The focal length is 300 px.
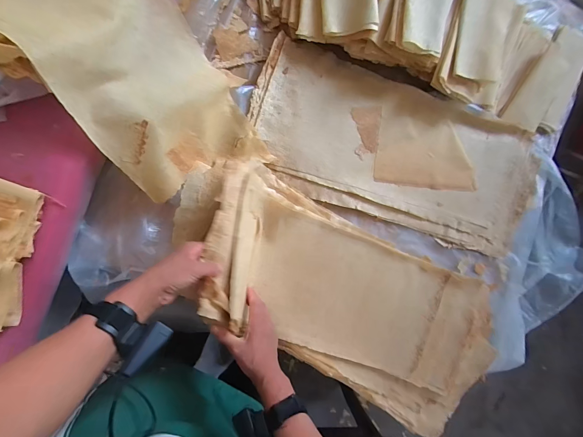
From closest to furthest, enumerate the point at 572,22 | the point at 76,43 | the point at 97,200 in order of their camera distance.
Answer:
the point at 76,43
the point at 97,200
the point at 572,22

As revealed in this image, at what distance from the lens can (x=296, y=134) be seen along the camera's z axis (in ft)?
2.18

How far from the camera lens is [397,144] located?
697mm

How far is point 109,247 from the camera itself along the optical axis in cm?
60.9

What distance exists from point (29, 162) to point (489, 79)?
34.75 inches

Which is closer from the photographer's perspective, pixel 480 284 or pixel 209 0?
pixel 209 0

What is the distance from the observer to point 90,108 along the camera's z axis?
18.42 inches

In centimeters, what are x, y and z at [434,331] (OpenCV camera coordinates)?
(32.7, 26.0, 69.2)

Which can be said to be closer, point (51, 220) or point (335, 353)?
point (51, 220)

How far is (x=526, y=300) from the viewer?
0.87m

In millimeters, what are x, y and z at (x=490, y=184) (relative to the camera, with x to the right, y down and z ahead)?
(489, -83, 740)

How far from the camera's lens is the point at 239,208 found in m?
0.53

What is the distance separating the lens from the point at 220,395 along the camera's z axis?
2.090 feet

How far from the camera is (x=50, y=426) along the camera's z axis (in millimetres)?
295

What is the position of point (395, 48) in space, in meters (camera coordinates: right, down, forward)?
(0.209, -0.344, 0.609)

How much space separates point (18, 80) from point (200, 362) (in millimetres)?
998

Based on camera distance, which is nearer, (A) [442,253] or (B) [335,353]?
(B) [335,353]

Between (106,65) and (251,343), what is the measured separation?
48.9cm

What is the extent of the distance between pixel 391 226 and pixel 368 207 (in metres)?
0.08

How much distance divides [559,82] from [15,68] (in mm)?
1098

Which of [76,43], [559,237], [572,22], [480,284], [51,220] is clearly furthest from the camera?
[559,237]

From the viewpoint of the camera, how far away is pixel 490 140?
73.0 centimetres

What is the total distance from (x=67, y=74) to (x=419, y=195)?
0.70 m
